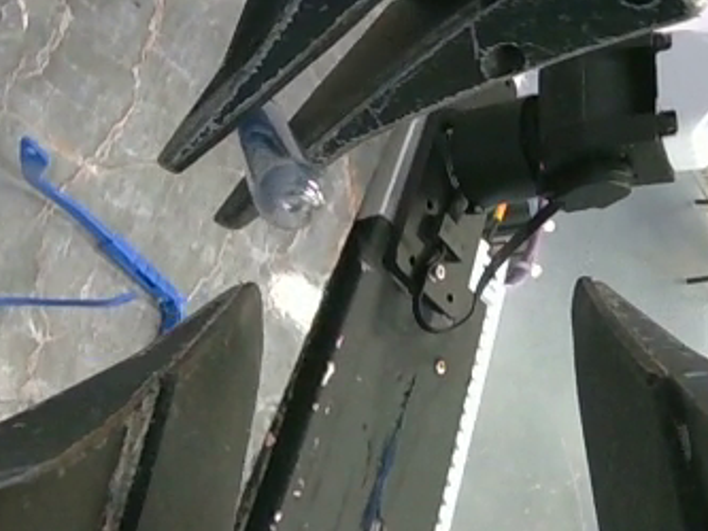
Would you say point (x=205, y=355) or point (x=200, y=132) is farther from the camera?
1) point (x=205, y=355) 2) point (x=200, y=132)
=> 2
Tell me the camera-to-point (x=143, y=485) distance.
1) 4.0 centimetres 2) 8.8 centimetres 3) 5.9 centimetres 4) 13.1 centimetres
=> 2
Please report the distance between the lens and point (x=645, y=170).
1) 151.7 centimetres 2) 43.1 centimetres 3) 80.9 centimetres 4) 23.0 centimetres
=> 2
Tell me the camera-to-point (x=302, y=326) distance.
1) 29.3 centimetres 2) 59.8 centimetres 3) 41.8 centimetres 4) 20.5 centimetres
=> 3
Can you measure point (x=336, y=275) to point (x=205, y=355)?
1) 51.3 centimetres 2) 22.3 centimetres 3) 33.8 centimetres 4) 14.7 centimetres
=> 3
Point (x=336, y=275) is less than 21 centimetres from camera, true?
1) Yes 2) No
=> 2
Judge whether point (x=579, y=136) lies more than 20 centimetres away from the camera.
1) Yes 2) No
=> 1
